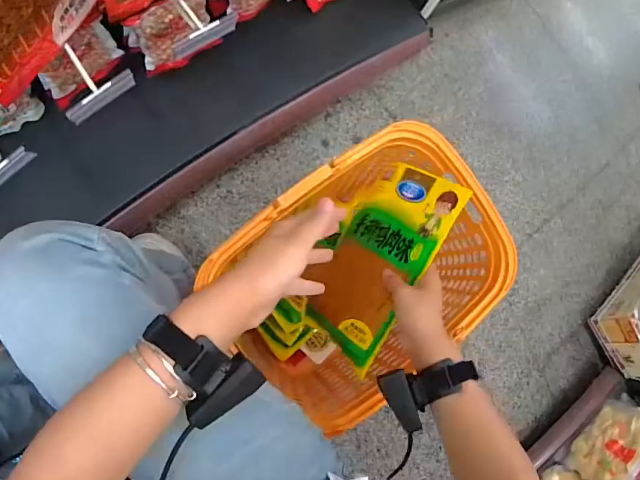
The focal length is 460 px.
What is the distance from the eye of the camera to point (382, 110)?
935mm

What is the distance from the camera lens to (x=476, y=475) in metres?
0.376

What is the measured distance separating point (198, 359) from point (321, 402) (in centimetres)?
42.9

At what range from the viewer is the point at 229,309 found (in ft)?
1.062

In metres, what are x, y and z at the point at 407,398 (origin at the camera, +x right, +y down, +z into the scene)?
(0.095, 0.165, 0.455)

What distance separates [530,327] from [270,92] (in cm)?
75.0

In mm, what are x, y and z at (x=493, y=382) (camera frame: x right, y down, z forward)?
(388, 303, 921)

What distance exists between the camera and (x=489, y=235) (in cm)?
66.7

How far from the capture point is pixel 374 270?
0.571 metres

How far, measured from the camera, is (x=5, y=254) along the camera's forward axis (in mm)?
336

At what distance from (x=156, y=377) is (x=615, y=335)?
0.961 meters

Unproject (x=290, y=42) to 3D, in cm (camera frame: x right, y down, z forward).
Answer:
(-4.7, -36.7, 79.2)

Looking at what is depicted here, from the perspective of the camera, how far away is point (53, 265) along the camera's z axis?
0.347 meters

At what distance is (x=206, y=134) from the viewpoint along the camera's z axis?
827 mm

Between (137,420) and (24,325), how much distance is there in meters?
0.153

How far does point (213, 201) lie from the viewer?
33.18 inches
